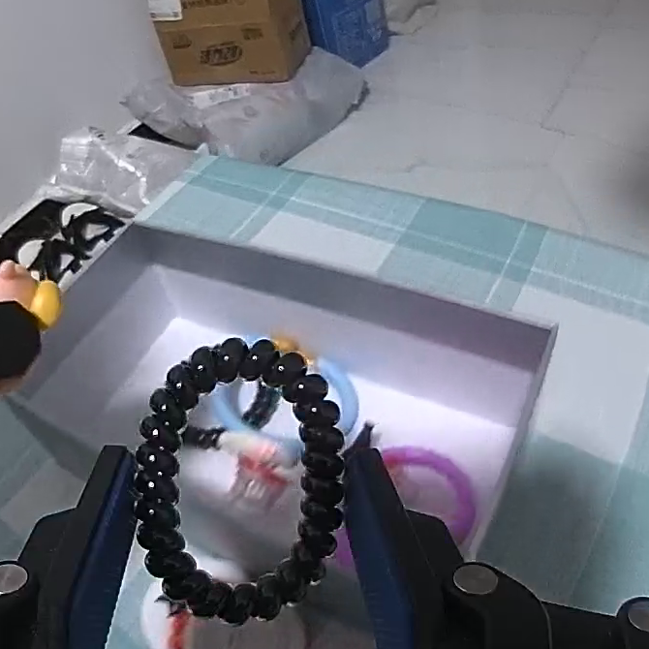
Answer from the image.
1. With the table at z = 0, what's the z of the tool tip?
I'd estimate 8.9 cm.
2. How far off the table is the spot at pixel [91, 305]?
It's 4.5 cm up.
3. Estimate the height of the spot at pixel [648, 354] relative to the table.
Its height is 0.0 cm.
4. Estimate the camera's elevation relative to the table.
The camera is at 20.4 cm.
